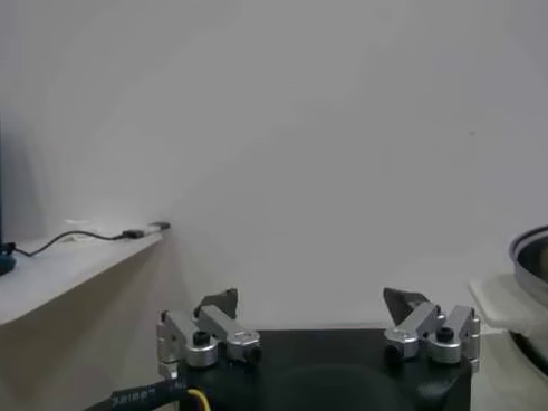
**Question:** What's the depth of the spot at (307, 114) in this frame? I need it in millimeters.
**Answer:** The spot at (307, 114) lies at roughly 616 mm from the camera.

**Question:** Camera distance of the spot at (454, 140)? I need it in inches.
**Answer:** The distance between the lens and the spot at (454, 140) is 22.4 in.

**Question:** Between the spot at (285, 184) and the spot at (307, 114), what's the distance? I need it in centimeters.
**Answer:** In the real scene, the spot at (285, 184) and the spot at (307, 114) are separated by 12.5 cm, point to point.

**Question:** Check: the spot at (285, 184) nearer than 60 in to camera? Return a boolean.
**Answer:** true

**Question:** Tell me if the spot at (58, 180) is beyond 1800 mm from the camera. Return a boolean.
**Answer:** false

